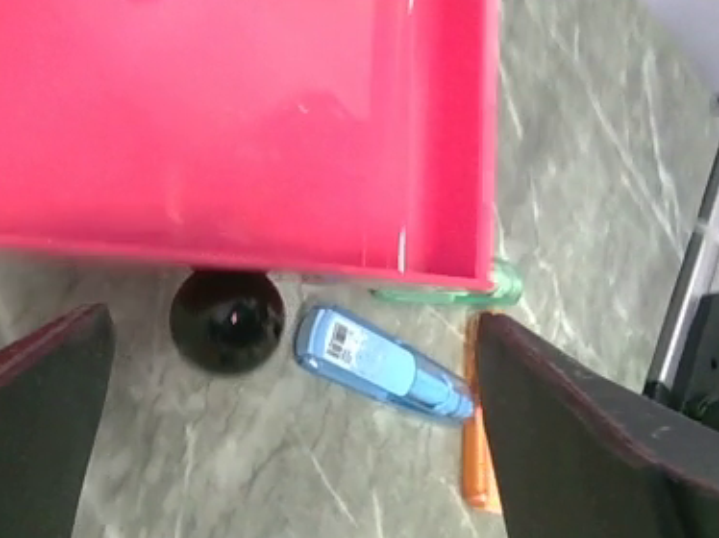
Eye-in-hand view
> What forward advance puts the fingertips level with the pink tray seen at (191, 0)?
11.2 cm
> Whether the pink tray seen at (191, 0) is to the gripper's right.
Nope
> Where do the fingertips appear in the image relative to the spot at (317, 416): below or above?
Above
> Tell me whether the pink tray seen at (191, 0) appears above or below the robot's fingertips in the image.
Above
